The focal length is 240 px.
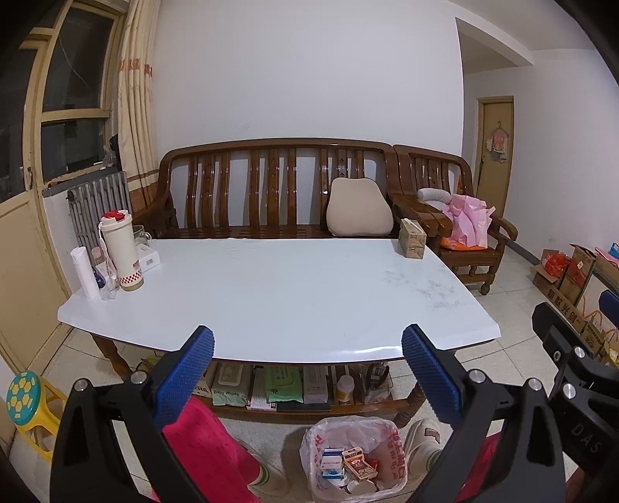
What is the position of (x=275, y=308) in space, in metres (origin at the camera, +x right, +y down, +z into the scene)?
(-0.062, 0.094, 0.450)

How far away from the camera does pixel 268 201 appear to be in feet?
4.887

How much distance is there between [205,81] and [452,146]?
1911 millimetres

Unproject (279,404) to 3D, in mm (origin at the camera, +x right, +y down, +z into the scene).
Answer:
(-76, 399, 566)

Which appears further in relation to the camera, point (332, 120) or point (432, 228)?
point (332, 120)

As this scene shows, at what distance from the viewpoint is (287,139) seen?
1415 millimetres

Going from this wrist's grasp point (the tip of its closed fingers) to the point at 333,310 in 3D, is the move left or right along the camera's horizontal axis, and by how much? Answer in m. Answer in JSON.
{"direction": "right", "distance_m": 0.050}

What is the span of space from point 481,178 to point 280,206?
2969mm

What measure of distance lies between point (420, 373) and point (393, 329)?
33.8cm

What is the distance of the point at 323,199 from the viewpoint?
4.831 ft

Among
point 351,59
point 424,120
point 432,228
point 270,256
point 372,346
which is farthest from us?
point 424,120

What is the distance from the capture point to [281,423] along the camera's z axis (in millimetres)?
661

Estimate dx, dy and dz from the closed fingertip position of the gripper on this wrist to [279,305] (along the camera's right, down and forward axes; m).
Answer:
(-0.054, 0.055, 0.328)

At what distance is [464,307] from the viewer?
0.431m

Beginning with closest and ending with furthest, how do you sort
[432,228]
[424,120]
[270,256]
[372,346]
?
[372,346], [270,256], [432,228], [424,120]

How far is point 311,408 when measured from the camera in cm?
56.0

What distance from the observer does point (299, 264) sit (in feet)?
1.998

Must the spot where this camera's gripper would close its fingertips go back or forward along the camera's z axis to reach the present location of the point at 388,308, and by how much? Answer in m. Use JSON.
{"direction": "forward", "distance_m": 0.314}

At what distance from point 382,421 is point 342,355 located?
0.321 meters

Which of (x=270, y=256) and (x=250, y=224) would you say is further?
(x=250, y=224)

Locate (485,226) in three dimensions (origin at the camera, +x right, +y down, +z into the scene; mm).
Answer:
(1071, -199, 1121)

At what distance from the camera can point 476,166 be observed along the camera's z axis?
257.1 centimetres

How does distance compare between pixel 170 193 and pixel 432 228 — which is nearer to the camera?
pixel 432 228

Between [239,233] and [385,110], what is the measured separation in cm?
131.4

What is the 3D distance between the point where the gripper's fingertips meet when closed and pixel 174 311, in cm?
40.8

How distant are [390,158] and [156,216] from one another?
5.208ft

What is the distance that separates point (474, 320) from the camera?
391 mm
